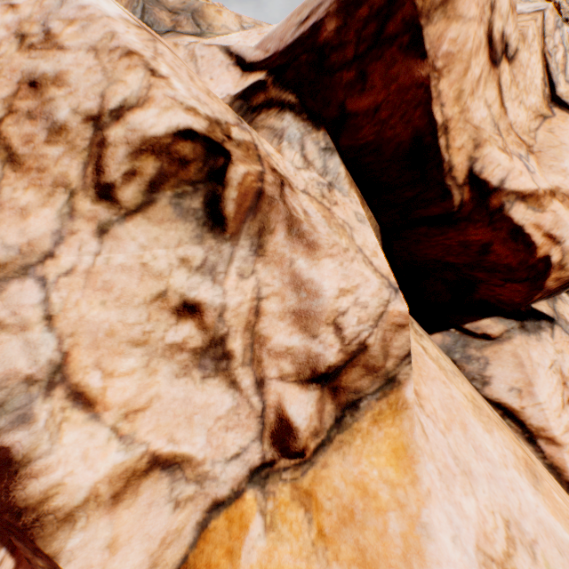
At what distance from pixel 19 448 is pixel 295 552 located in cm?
388

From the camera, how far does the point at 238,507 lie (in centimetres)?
447

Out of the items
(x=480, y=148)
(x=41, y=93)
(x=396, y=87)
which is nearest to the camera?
(x=41, y=93)

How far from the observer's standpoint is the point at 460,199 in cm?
615

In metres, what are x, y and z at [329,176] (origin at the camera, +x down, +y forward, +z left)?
(-2.19, 5.77, -0.91)

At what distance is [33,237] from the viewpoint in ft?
12.5

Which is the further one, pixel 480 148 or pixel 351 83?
pixel 480 148

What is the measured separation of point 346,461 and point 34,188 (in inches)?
241

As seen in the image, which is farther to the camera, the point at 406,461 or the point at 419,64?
the point at 419,64

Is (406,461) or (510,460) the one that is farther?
(510,460)

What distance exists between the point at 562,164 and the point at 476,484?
7.60 m

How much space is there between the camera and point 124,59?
4.00m

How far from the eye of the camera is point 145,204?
156 inches

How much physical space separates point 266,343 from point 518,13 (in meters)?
11.4

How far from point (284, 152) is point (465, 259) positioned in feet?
17.0

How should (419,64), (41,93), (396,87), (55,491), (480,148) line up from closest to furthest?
1. (55,491)
2. (41,93)
3. (419,64)
4. (396,87)
5. (480,148)

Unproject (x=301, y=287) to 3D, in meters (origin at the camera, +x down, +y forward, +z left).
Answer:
(0.05, 4.70, -0.29)

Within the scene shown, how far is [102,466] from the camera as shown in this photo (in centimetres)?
371

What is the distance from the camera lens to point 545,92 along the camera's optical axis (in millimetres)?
7742

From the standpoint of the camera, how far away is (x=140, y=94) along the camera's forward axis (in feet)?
12.8

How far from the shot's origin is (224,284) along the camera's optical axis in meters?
4.44

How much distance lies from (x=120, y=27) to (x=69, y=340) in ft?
15.1

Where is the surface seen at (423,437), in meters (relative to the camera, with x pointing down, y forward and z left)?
(2.58, 4.79, -2.34)
